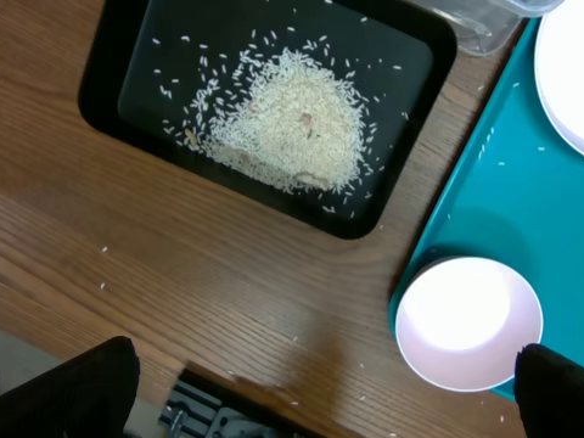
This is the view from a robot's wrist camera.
Prompt: vertical offset of the black tray at 404,35 from the tool axis in the end effector's frame?
Response: up by 66 mm

Prompt: Relative to my fingertips, how far to the side is the black tray at 404,35?
Response: right by 63 mm

Prompt: I need the distance from the fingertips to the teal tray at 568,218.
Response: 332 mm

Prompt: How far into the scene is the black tray at 404,35, counting from the camera?
Response: 328 mm

